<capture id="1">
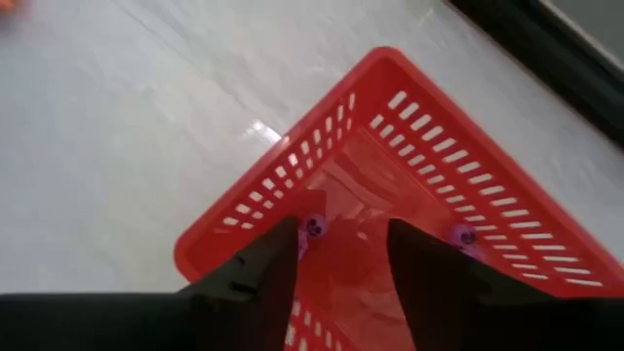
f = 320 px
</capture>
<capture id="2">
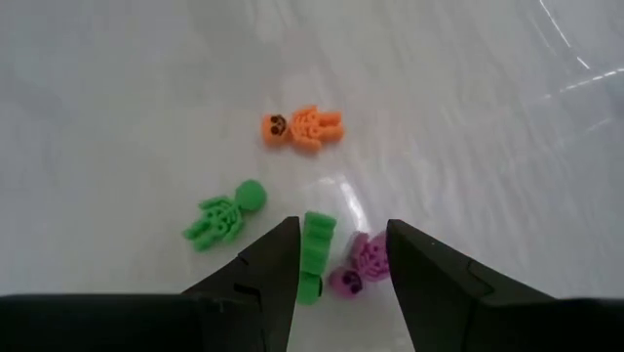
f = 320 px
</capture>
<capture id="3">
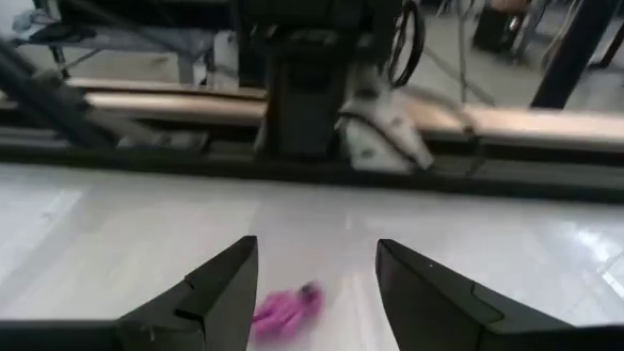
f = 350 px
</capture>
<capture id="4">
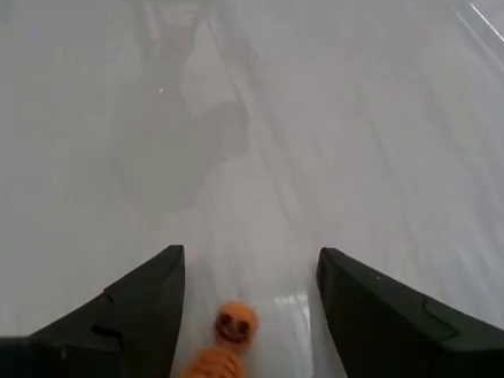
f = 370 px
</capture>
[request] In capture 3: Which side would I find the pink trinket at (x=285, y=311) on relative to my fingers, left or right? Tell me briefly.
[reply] Confirmed: left.
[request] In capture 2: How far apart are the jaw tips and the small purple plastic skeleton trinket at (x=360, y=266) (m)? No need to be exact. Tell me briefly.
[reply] It measures 0.02 m.
